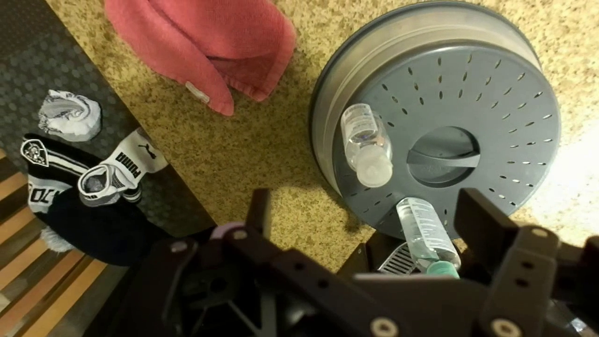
Operator: In physical terms, which is narrower: the cap located at (373,162) or the white-capped bottle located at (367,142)?
Robot: the cap
Operator: in the image, relative to the pink cloth located at (215,43), is the cap located at (373,162) left or right?
Robot: right
Operator: If the pink cloth located at (215,43) were picked up and set down at the white-capped bottle, which way would it have moved across the image: left or right?
Robot: right
Operator: To bring the white-capped bottle over to the pink cloth located at (215,43), does the robot need to move it down or up in the image?
Robot: up
Operator: With the cap located at (373,162) as the fixed target, is the pink cloth located at (215,43) moved down or up in the image?
Robot: down
